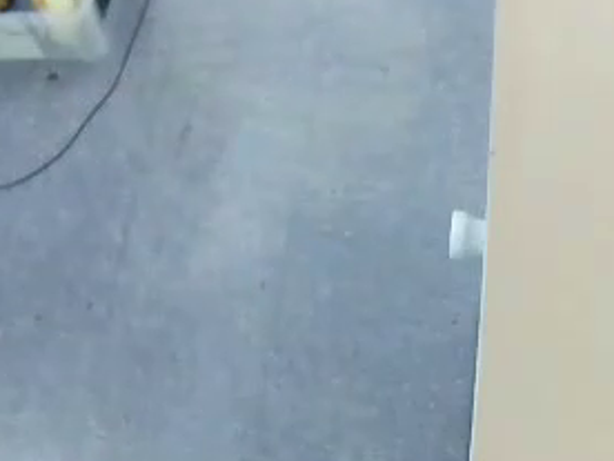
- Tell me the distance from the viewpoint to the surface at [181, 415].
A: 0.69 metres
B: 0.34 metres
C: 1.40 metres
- C
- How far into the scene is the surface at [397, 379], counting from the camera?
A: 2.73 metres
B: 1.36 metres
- B
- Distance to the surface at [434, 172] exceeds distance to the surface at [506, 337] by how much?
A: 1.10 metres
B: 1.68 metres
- A
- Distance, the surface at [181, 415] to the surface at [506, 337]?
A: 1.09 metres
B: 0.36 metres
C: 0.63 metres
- A
